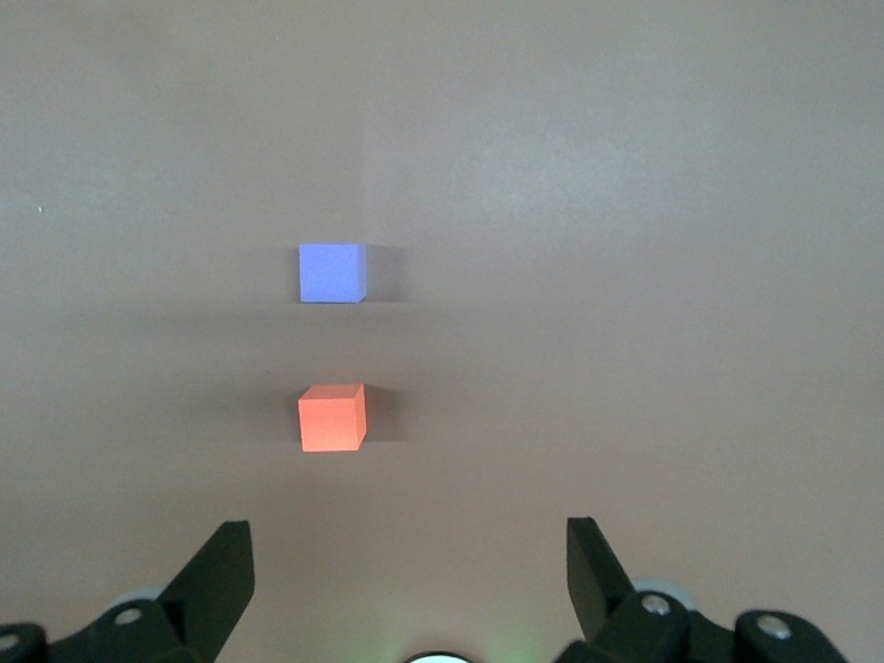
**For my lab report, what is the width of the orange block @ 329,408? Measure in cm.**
7.1 cm

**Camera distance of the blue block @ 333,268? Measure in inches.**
21.5 in

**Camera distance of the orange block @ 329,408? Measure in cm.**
58.1 cm

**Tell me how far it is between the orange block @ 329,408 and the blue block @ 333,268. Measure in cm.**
15.2 cm

